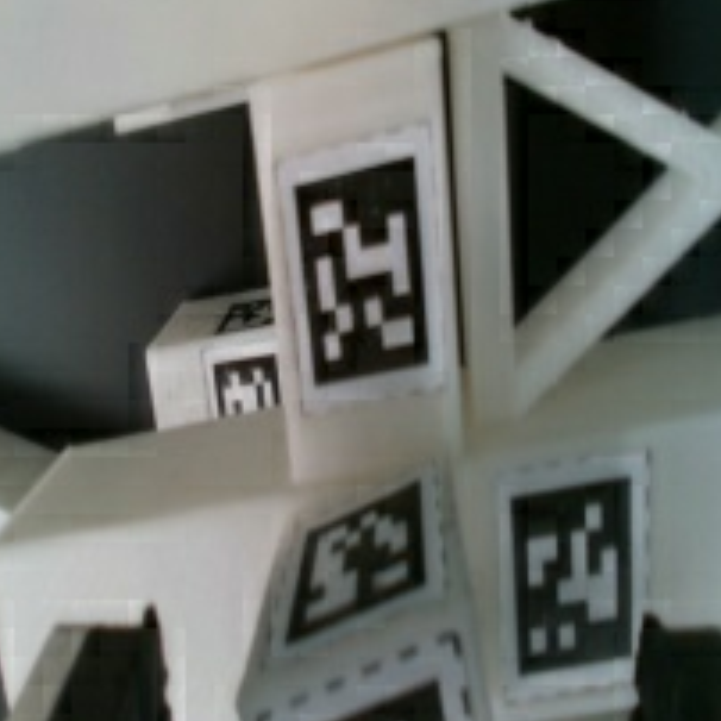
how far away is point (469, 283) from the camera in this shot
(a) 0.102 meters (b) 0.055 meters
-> a
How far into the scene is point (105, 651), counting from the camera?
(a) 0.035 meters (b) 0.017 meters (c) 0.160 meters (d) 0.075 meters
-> d
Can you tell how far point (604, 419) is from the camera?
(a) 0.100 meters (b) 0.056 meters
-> a
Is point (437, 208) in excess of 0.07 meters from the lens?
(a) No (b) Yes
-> b
